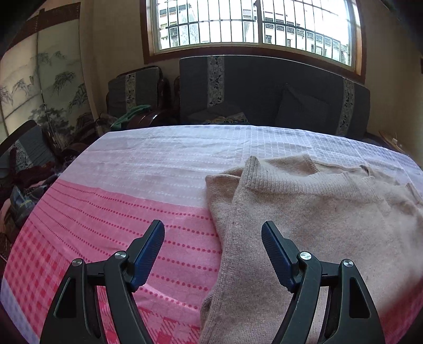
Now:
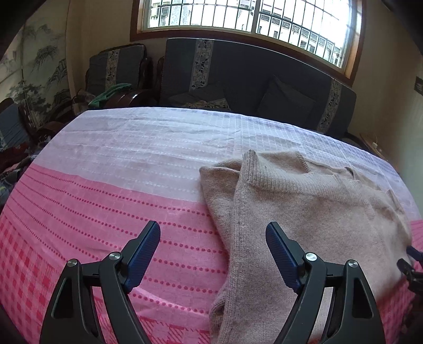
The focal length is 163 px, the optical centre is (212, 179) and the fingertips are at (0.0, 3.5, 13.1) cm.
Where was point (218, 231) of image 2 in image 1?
[217, 233]
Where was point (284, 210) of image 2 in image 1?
[284, 211]
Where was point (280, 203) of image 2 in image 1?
[279, 205]
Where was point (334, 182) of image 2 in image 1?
[342, 181]
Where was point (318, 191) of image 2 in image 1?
[323, 190]
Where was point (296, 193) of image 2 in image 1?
[297, 194]
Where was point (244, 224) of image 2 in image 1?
[238, 224]
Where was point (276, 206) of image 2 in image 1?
[276, 207]
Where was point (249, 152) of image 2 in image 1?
[250, 158]
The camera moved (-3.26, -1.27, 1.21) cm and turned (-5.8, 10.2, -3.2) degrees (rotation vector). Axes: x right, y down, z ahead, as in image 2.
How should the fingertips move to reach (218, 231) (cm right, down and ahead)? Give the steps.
In image 1: (217, 233)
Lens distortion: small
With the camera's turn undone = (217, 233) rotated by (5.8, -10.2, 3.2) degrees = (186, 215)
Parallax in x = 186 − 218 = -32 px
Pixels from centre = 186 − 212 = -26 px
Depth = (focal length × move right − pixels from centre × move ahead) / parallax = (163 × (-3.26) − (-26) × 1.21) / (-32) = (-531.38 − (-31.46)) / (-32) = -499.92 / (-32) = 15.6 cm
Right of the camera ≈ 0.7 cm
Down from the camera ≈ 5.2 cm
Offset = (right, down, depth) − fingertips = (0.7, 5.2, 15.6) − (0.0, 3.5, 13.1) = (0.7, 1.7, 2.5) cm
Between the fingers? no
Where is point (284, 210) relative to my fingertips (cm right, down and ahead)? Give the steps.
In image 1: (284, 211)
Lens distortion: small
With the camera's turn undone = (284, 211) rotated by (5.8, -10.2, 3.2) degrees = (249, 196)
Parallax in x = 249 − 284 = -35 px
Pixels from centre = 249 − 212 = 37 px
Depth = (focal length × move right − pixels from centre × move ahead) / parallax = (163 × (-3.26) − 37 × 1.21) / (-35) = (-531.38 − 44.77) / (-35) = -576.15 / (-35) = 16.5 cm
Right of the camera ≈ 8.0 cm
Down from the camera ≈ 3.5 cm
Offset = (right, down, depth) − fingertips = (8.0, 3.5, 16.5) − (0.0, 3.5, 13.1) = (8.0, 0.0, 3.4) cm
Between the fingers? no
